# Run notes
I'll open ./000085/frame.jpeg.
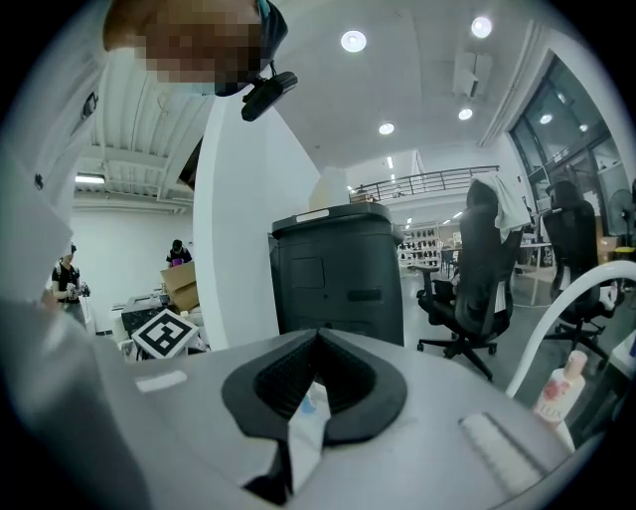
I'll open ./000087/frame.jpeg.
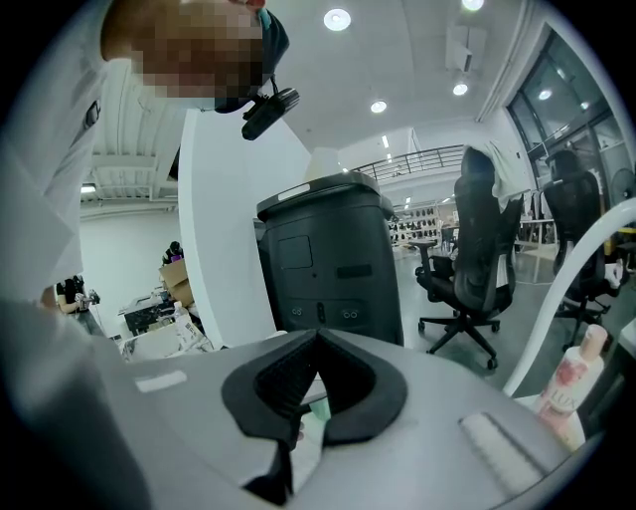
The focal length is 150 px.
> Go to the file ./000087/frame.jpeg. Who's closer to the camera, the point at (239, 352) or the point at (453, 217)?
the point at (239, 352)
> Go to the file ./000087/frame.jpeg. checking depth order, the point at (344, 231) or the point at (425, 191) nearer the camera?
the point at (344, 231)
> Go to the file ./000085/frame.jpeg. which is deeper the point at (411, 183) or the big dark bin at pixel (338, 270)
the point at (411, 183)
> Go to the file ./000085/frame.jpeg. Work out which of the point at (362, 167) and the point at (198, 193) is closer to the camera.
the point at (198, 193)
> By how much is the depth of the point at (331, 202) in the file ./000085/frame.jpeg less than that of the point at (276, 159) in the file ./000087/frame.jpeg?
19.8 in
